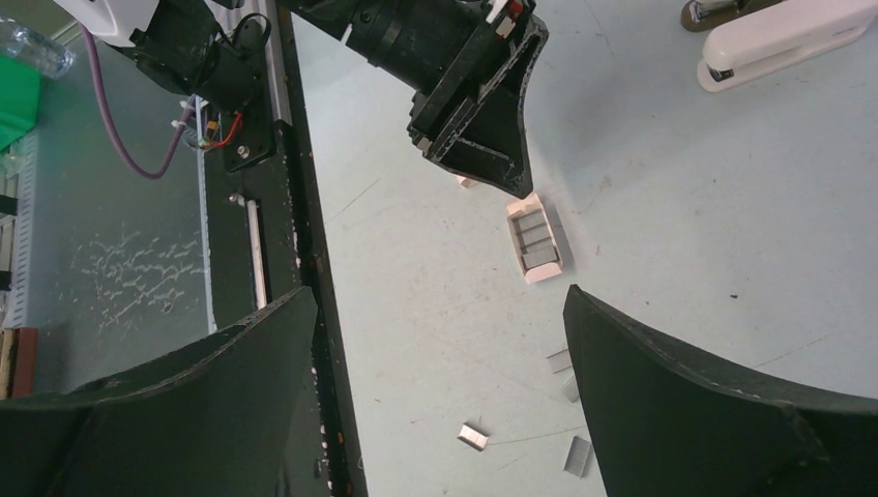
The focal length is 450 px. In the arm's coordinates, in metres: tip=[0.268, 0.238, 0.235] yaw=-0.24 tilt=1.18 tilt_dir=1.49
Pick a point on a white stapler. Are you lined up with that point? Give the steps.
White stapler: at (799, 28)
Going straight down, the gripper lands at: (543, 338)
Offset right in the picture ≈ 0.187 m
Offset up in the picture ≈ 0.193 m
Picture right, in the arm's axes = (cos(yaw), sin(yaw)) = (cos(-0.24), sin(-0.24)) = (0.971, -0.238)
Picture up, in the arm's axes = (-sin(yaw), cos(yaw)) = (0.238, 0.971)
Move = offset right × picture right + offset up × picture up = 0.187 × (0.971, -0.238) + 0.193 × (0.238, 0.971) = (0.228, 0.143) m
Goal = tip + move = (0.268, 0.238) + (0.228, 0.143) = (0.496, 0.381) m
Length of the move = √(0.228² + 0.143²) = 0.269 m
Lined up (within 0.02 m)? 0.269 ≥ 0.02, so no
